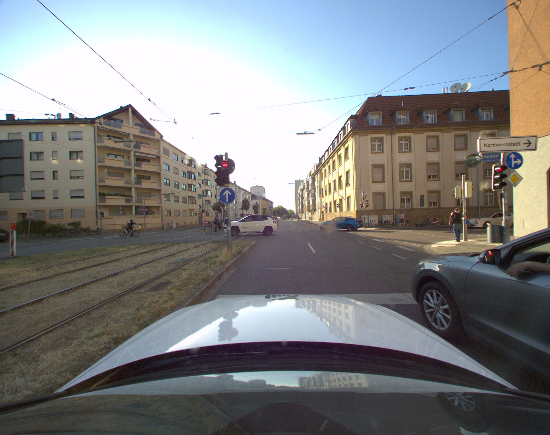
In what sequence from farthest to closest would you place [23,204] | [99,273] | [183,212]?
[183,212], [23,204], [99,273]

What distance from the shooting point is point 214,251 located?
8915 mm

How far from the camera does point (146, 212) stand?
28188mm

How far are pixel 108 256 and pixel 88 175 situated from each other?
30124 millimetres

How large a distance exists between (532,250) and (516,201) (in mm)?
9579

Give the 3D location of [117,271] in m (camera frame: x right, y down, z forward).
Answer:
(-4.54, 1.55, 5.81)

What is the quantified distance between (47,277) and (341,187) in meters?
31.1

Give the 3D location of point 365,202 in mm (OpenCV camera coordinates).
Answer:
(9783, -1527, 23114)

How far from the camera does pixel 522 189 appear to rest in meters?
8.13

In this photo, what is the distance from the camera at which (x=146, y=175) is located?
34.3 meters

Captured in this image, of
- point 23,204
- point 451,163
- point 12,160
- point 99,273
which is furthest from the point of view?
point 23,204

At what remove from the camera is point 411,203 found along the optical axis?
25.1m

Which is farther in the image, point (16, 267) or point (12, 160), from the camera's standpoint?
point (12, 160)

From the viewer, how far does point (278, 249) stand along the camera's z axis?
958 cm

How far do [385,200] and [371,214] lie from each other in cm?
241

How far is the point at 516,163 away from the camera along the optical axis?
22.8 feet

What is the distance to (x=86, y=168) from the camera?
2962 cm

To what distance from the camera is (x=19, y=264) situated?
7.03m

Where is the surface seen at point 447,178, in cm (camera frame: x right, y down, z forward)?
(2020, -452, 2463)

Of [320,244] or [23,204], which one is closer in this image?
[320,244]

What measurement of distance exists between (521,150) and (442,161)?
2150 cm

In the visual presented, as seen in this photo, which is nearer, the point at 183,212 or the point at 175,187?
the point at 175,187

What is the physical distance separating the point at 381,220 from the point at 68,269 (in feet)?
86.9
